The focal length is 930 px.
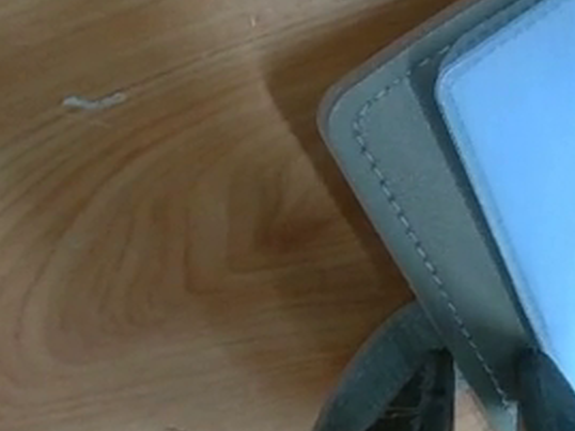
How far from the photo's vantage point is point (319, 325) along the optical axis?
141mm

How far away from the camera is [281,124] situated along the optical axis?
0.415 feet

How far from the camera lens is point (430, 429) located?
0.105 metres

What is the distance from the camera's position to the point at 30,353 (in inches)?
5.27

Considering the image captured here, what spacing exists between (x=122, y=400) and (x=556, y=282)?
66 millimetres

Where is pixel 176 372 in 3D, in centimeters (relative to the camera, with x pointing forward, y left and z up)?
(14.0, 1.5, -2.3)

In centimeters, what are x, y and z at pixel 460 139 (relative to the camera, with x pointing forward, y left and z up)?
(12.2, -2.3, 1.0)

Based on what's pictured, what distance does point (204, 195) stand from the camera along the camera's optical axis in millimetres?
129

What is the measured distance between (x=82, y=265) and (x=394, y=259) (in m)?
0.043

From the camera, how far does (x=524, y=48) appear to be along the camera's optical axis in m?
0.119

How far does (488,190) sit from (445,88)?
0.017 metres

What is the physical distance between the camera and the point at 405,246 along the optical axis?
0.432 ft

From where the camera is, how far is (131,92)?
121mm

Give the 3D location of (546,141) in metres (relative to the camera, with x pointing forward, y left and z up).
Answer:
(0.126, -0.036, 0.010)

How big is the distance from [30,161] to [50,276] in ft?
0.053

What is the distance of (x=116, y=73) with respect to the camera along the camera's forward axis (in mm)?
120

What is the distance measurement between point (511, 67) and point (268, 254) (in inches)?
1.70
